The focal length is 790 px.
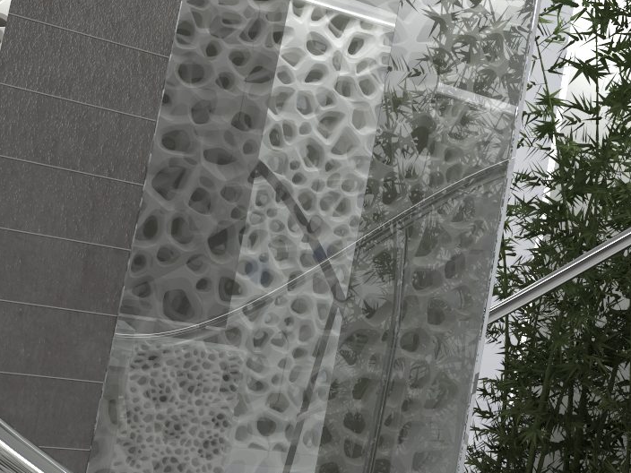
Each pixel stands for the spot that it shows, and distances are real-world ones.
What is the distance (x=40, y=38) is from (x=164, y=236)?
45cm

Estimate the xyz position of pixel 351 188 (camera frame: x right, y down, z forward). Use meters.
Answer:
(0.08, -0.11, 1.80)

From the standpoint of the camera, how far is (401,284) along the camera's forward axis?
1.86 metres

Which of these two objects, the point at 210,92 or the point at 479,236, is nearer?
the point at 210,92

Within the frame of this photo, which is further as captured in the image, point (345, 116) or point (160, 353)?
point (345, 116)

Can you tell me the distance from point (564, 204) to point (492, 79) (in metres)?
3.32

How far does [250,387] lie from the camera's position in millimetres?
1722

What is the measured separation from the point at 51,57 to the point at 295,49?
0.51 meters

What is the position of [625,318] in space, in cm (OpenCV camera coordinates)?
(172, 45, 437)

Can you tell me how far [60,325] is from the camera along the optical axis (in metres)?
1.56

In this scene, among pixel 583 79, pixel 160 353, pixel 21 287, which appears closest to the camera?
pixel 21 287

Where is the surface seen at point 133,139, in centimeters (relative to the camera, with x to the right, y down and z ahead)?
(-36, -20, 160)

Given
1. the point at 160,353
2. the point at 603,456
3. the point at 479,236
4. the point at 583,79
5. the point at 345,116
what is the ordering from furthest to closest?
the point at 583,79 > the point at 603,456 > the point at 479,236 > the point at 345,116 > the point at 160,353

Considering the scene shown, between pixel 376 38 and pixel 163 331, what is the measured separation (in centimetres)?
81

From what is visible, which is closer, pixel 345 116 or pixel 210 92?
pixel 210 92

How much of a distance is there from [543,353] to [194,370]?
3571 mm

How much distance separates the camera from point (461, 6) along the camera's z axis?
74.5 inches

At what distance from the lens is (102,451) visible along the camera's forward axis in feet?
5.28

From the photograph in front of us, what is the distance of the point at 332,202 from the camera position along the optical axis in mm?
1779

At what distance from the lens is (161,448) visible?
1.65 metres

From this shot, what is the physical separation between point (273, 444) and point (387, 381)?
30cm

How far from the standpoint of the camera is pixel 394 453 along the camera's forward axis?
1867mm

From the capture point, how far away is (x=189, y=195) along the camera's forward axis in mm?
1653
